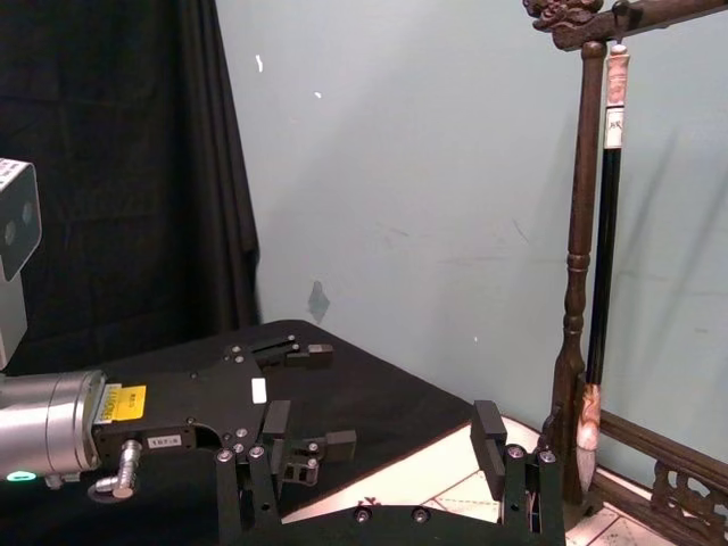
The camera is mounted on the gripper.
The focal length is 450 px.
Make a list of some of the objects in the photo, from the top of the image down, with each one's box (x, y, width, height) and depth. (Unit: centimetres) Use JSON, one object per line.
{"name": "black curtain", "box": [0, 0, 258, 373], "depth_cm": 80.3}
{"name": "calligraphy brush", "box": [577, 43, 53, 451], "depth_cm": 22.2}

